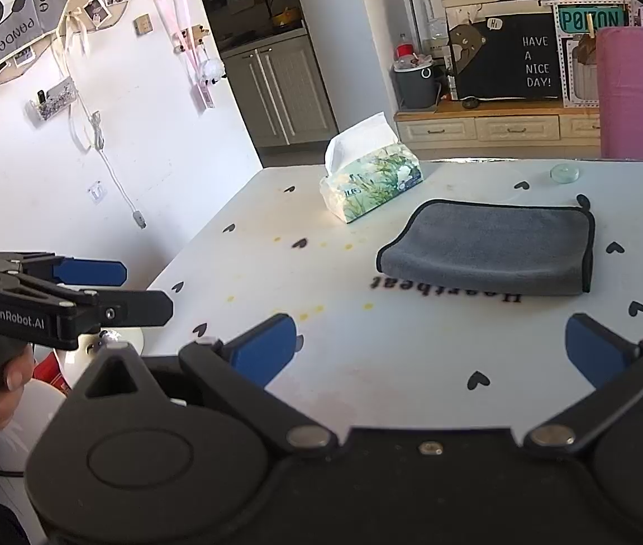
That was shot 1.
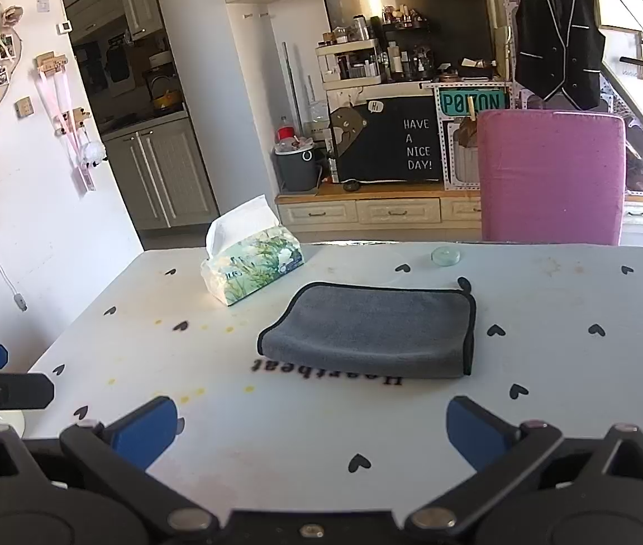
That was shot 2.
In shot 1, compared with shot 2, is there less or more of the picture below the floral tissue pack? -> more
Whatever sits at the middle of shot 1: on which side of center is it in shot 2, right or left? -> left
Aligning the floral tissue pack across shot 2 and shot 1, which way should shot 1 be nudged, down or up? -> down
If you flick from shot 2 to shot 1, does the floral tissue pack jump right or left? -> right
